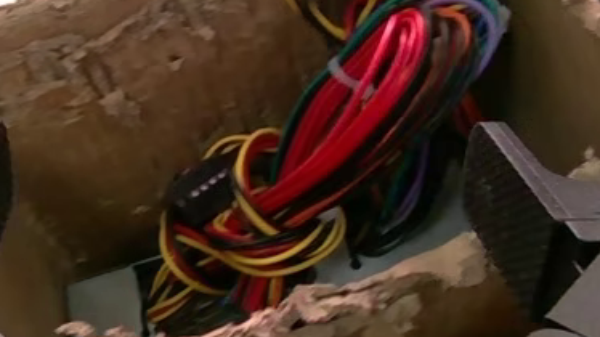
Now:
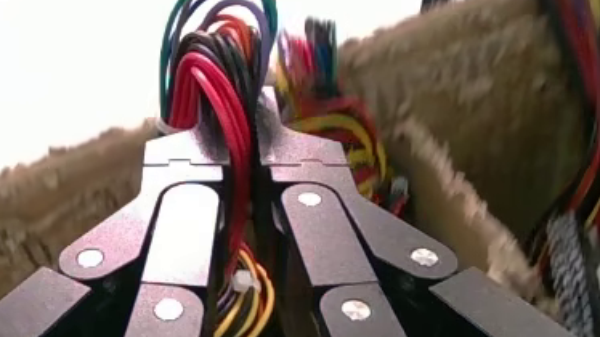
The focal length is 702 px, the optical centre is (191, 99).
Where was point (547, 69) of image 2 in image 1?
out of view
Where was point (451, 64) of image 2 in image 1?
out of view
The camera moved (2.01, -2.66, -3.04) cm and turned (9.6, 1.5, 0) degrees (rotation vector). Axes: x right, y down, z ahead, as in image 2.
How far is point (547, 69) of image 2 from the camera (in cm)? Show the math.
Same point in image 1: out of view, so can't triangulate
Depth by eye ≈ 26.5 cm
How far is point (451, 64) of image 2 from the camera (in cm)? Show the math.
Same point in image 1: out of view, so can't triangulate
Depth by eye ≈ 25.7 cm
